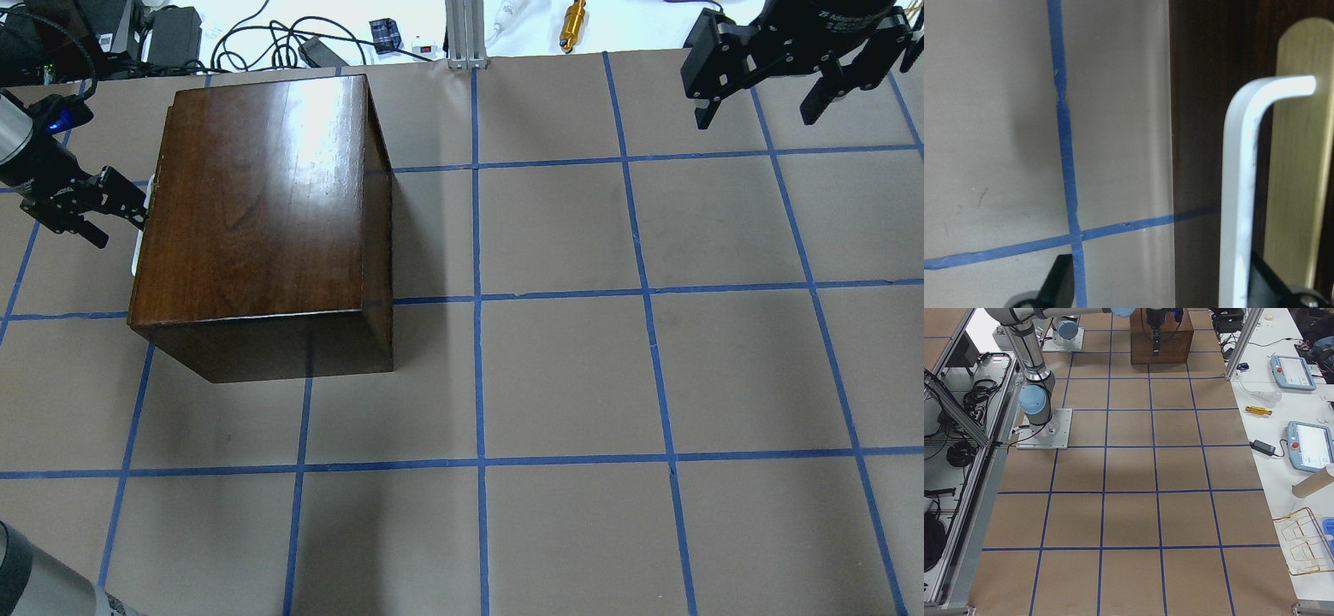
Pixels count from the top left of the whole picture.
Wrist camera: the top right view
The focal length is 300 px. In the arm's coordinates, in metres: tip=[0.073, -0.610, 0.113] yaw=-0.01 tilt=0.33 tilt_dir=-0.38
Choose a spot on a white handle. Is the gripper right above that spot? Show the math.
White handle: at (1239, 193)
Where the gripper would land: (1105, 190)
Error right in the picture ≈ 0.031 m
Error up in the picture ≈ 0.044 m
Picture right, in the arm's axes = (cos(yaw), sin(yaw)) = (cos(-0.01), sin(-0.01)) = (1.000, -0.010)
Picture up, in the arm's axes = (-sin(yaw), cos(yaw)) = (0.010, 1.000)
Move = error right × picture right + error up × picture up = 0.031 × (1.000, -0.010) + 0.044 × (0.010, 1.000) = (0.031, 0.044) m
Target = tip + move = (0.073, -0.610) + (0.031, 0.044) = (0.104, -0.566) m
Length of the move = √(0.031² + 0.044²) = 0.054 m
Lined up (within 0.02 m)? 0.054 ≥ 0.02, so no
